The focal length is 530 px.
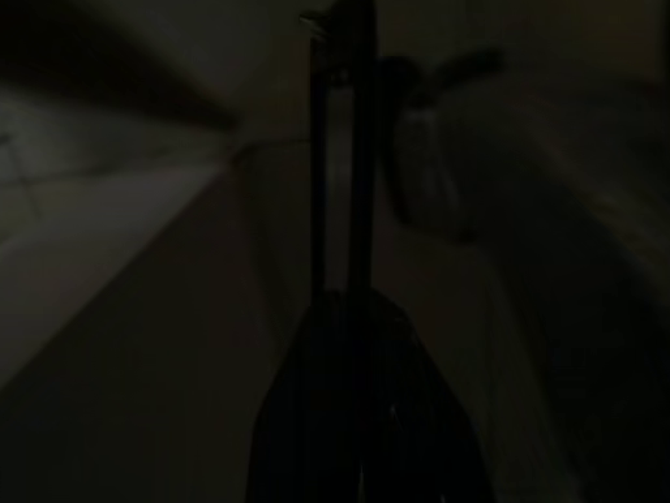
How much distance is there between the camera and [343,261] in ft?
0.35

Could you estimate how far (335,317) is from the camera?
97 millimetres

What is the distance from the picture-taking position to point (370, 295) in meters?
0.10

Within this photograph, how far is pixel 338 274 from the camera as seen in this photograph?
0.351 ft

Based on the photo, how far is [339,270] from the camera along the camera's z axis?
10.7 cm

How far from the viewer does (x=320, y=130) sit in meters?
0.12

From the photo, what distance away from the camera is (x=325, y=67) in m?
0.11
